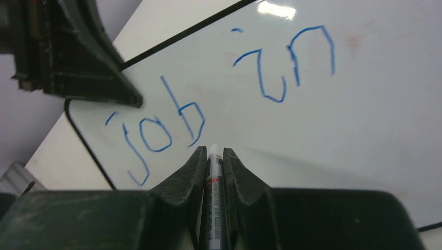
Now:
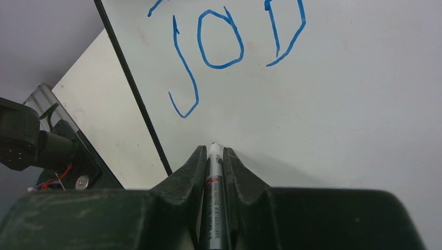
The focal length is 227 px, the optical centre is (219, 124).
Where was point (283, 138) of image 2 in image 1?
hidden
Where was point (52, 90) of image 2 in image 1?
[25, 167]
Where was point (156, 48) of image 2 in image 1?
[112, 150]
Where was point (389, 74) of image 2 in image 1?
[255, 147]
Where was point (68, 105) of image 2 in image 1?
[43, 179]
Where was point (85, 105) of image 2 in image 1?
[60, 177]
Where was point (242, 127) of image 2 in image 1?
hidden
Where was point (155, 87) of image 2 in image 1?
[115, 174]
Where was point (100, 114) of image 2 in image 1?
[75, 184]
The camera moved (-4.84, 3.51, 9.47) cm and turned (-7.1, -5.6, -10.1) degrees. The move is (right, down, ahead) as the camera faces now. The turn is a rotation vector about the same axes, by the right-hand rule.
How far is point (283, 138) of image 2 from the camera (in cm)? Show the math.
Match in image 1: hidden, so can't triangulate
Depth ~ 17.3 cm
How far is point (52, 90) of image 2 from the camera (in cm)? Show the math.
Match in image 1: (25, 167)
Lens distortion: small
Corrected for the turn = (25, 167) rotated by (7.1, 5.6, 10.1) degrees = (60, 107)
Parallax in y = 107 - 90 = 17 px
Pixels from centre = 107 - 124 = -17 px
Depth = (focal length * move down - pixels from centre * move ahead) / parallax = (227 * 3.51 - (-17) * 9.47) / 17 = (796.77 - (-160.99)) / 17 = 957.76 / 17 = 56.3 cm
